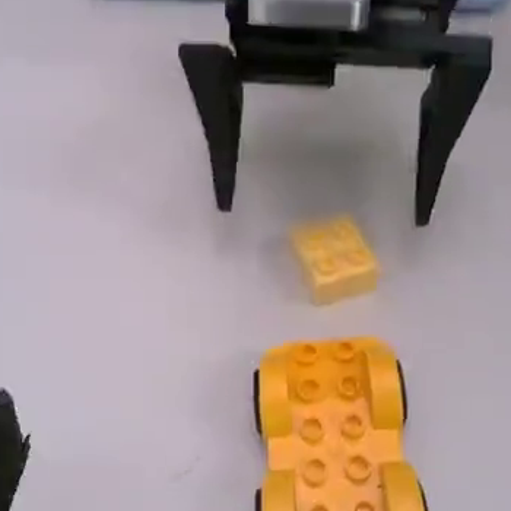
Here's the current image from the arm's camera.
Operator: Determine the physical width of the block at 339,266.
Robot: 35 millimeters
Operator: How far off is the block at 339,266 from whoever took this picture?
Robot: 281 millimeters
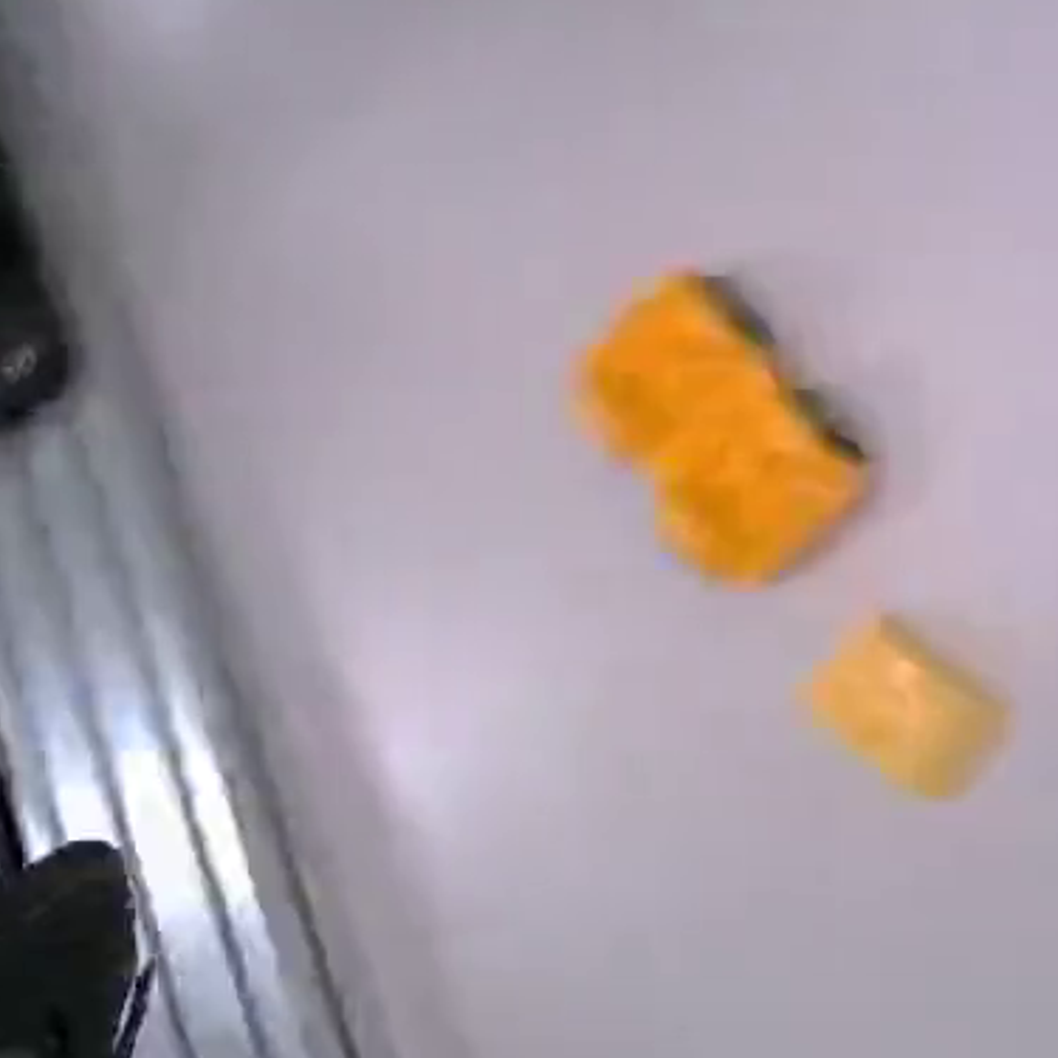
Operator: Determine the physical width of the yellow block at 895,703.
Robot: 36 millimeters
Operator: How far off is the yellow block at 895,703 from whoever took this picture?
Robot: 326 millimeters
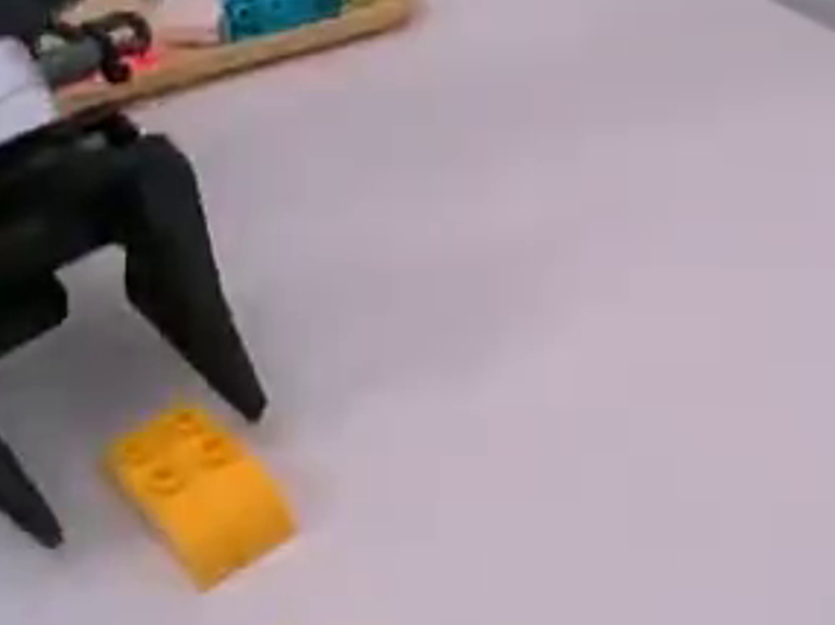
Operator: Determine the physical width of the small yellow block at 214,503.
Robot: 32 millimeters
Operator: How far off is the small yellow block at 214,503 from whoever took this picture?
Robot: 319 millimeters
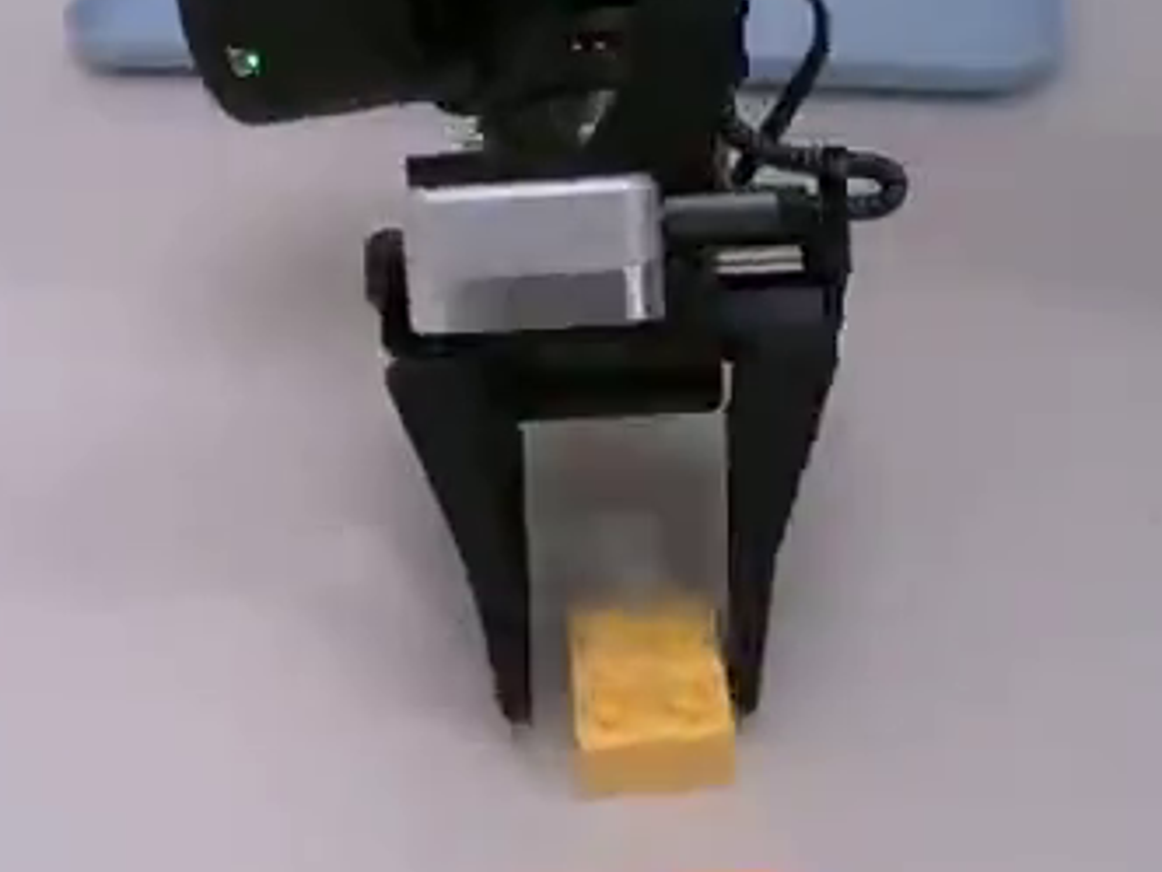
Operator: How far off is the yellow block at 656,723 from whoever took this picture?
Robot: 284 millimeters
